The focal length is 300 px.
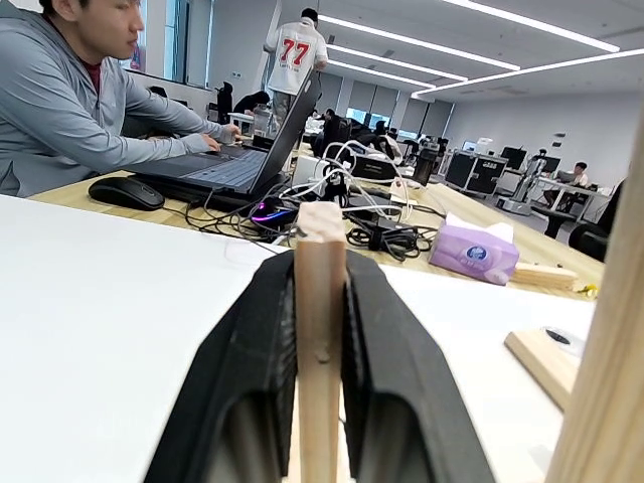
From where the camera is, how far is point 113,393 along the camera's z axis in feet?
0.630

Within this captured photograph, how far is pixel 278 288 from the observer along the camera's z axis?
0.235 ft

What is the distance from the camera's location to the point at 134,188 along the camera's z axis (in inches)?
19.40

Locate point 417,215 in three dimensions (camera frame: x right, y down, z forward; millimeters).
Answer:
(293, -100, 912)

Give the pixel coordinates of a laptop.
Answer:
[227,166]

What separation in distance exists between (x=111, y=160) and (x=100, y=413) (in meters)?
0.684

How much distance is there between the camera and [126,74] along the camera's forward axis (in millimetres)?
899

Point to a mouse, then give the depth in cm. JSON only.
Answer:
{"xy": [126, 191], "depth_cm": 47.9}

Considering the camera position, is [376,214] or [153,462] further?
[376,214]

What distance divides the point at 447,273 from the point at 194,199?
0.466 meters

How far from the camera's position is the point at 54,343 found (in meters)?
0.217

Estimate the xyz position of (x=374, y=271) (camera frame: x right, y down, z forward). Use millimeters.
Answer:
(14, 6, 79)

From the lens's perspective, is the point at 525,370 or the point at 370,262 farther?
the point at 525,370

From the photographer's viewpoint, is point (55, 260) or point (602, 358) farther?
point (55, 260)

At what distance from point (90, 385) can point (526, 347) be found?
1.216ft

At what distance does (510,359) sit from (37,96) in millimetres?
954

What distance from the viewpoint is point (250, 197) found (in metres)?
0.593

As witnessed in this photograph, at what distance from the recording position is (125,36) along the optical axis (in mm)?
770

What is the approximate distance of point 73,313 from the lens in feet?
0.815
